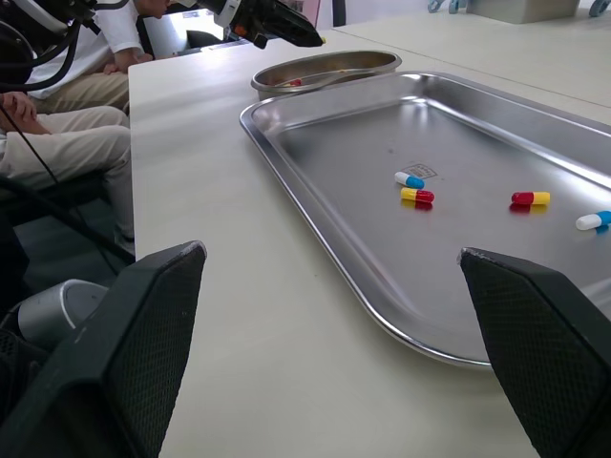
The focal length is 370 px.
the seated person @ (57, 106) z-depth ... 1.015 m
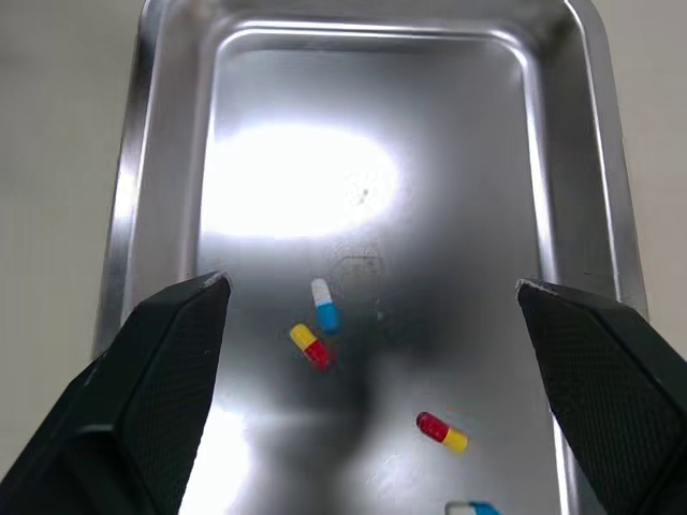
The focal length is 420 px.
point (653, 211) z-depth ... 0.189 m
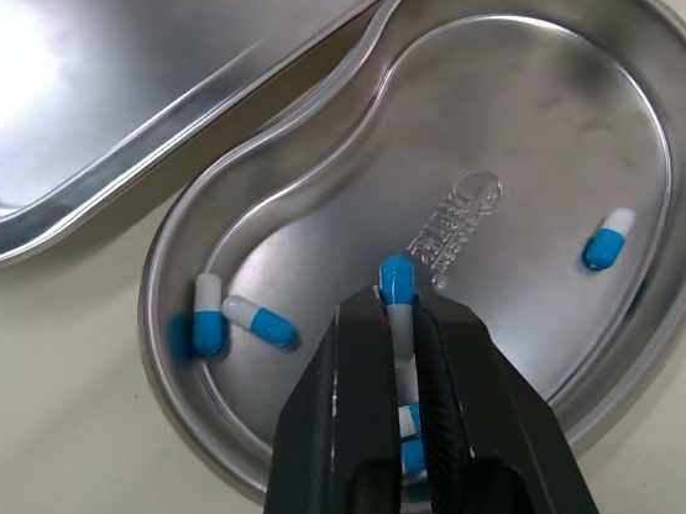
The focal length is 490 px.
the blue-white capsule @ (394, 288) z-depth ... 0.109 m
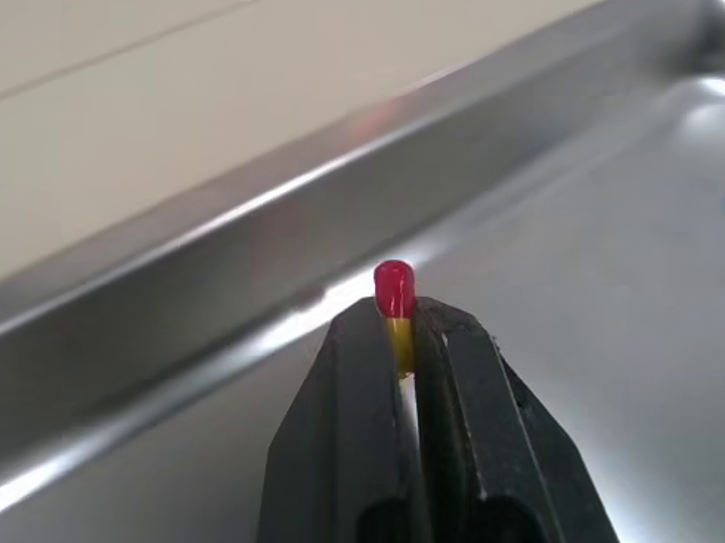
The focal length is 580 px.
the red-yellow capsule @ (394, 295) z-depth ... 0.101 m
